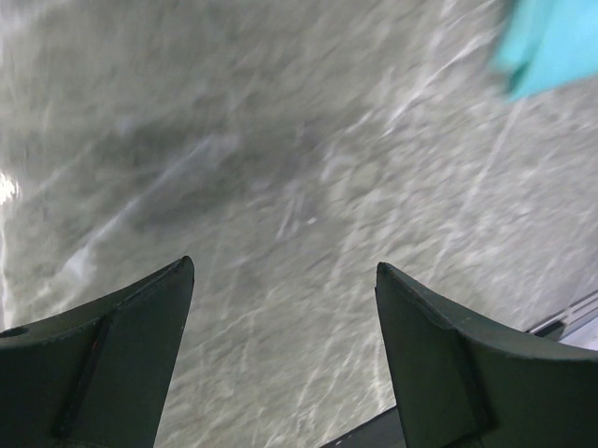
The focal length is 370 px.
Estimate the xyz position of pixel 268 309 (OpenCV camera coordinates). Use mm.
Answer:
(-18, 53, 233)

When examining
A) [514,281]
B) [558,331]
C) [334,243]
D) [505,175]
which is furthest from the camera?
[558,331]

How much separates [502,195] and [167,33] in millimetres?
283

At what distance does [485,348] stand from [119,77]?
14.8 centimetres

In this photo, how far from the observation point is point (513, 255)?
36.6 centimetres

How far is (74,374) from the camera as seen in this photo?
2.84 inches

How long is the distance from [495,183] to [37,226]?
306 millimetres

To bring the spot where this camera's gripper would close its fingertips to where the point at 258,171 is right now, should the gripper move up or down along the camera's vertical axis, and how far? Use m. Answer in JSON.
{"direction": "up", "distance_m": 0.046}

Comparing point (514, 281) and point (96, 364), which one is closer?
point (96, 364)

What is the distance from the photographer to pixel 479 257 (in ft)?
1.10

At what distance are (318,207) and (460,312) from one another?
0.13 meters

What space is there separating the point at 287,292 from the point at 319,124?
107 millimetres

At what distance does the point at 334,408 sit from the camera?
331 millimetres

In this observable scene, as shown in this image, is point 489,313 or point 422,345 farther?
point 489,313

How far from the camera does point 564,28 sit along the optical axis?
21.9 centimetres

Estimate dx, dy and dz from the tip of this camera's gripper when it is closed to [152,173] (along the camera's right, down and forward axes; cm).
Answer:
(-5.8, -4.1, 1.1)

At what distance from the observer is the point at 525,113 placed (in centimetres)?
27.2

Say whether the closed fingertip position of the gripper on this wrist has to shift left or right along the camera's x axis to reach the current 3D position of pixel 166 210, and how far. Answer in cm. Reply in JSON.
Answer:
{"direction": "left", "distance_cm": 5.6}

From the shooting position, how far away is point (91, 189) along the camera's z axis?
0.15 metres

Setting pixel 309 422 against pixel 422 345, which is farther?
pixel 309 422

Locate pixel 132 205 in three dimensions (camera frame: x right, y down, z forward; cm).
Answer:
(-7.4, -0.9, 16.2)

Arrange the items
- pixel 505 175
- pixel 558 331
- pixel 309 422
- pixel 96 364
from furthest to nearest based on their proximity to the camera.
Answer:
pixel 558 331 > pixel 309 422 > pixel 505 175 > pixel 96 364

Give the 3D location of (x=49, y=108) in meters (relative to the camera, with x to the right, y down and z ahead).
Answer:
(-0.091, -0.043, 0.132)

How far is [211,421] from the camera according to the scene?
0.26m

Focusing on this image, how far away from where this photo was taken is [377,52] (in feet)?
0.62

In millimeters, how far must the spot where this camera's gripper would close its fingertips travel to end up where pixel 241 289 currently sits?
74

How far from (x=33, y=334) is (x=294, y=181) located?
0.472 feet
